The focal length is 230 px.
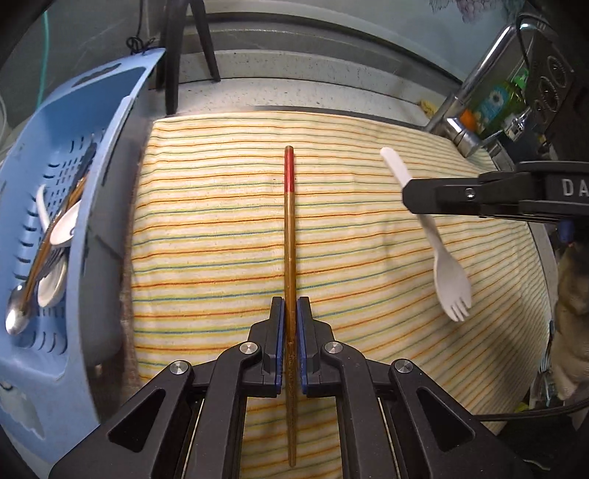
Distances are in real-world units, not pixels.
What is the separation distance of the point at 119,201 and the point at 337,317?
161 millimetres

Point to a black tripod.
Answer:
[174, 49]

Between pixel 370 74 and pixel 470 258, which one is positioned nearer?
pixel 470 258

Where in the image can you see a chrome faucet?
(463,136)

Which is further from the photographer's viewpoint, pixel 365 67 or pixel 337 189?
pixel 365 67

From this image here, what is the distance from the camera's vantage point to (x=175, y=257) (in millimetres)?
121

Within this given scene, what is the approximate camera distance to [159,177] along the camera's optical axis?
0.452 ft

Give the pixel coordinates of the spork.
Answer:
(437, 247)

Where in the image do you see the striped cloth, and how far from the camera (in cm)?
[221,228], 13.5 cm

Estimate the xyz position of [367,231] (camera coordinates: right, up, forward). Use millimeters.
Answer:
(56, 10, 156)

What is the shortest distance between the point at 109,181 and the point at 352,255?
166 mm

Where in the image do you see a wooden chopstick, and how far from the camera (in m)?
[289, 236], 0.138 m

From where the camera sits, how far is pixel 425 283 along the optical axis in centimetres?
14.9

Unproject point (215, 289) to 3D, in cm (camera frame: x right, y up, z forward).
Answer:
(-4.2, -2.5, 12.0)

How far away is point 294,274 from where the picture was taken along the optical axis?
131 mm

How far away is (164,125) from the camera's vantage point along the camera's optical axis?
154 millimetres

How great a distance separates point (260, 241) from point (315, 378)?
0.290 ft

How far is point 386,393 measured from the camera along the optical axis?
0.063m

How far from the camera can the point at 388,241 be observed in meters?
0.157

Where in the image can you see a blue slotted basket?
(95, 206)

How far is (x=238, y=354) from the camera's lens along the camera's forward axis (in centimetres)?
7.5

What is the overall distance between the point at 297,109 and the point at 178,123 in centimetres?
15.9

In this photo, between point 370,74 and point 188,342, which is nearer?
point 188,342
